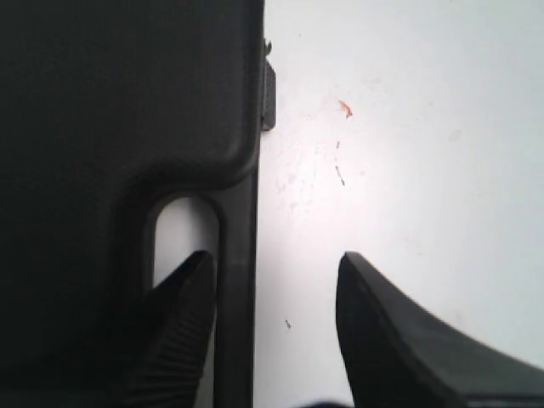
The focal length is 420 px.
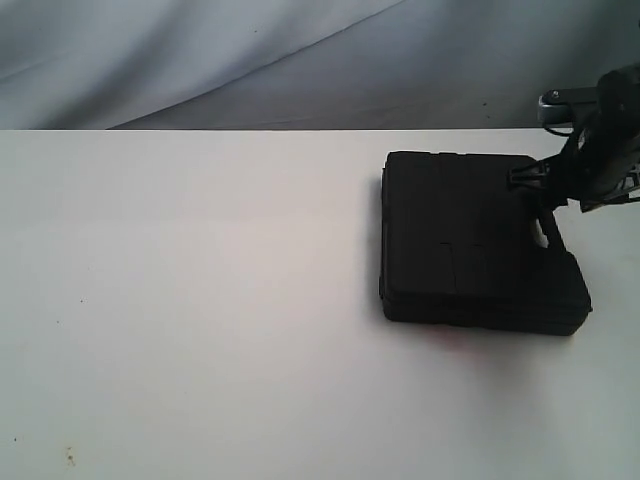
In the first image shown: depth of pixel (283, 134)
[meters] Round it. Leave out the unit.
0.19
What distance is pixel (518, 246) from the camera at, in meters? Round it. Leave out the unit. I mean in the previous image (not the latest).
0.20
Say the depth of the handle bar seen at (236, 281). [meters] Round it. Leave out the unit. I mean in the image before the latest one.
0.15
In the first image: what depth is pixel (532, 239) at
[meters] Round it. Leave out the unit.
0.20
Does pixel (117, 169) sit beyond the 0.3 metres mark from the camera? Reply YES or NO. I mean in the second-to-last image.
NO
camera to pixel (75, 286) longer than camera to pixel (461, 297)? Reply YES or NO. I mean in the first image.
NO
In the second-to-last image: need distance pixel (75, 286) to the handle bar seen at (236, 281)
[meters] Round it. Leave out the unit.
0.05
